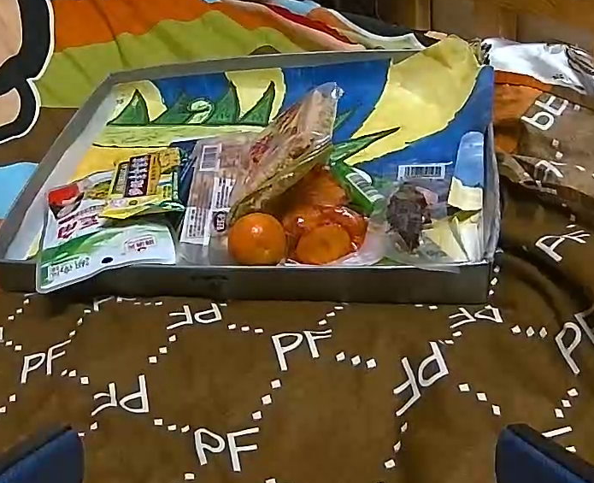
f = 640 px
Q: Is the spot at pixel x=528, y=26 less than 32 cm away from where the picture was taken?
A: No
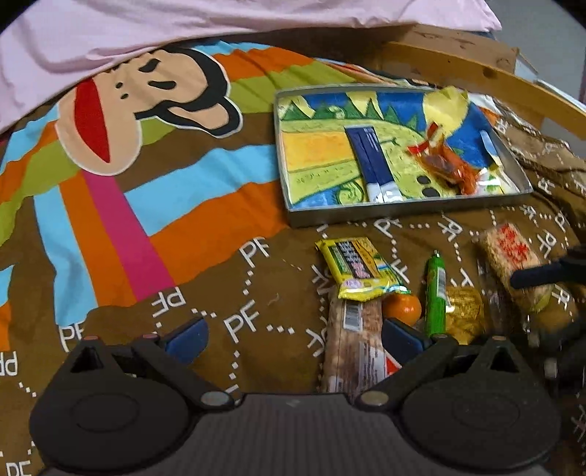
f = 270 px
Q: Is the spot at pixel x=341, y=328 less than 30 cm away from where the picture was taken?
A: Yes
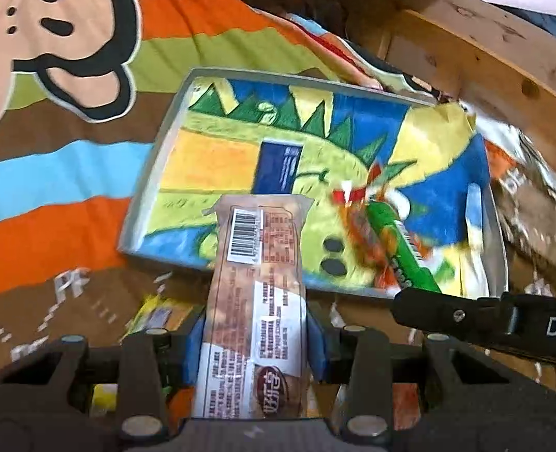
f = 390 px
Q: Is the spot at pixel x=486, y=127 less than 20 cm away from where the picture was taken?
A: No
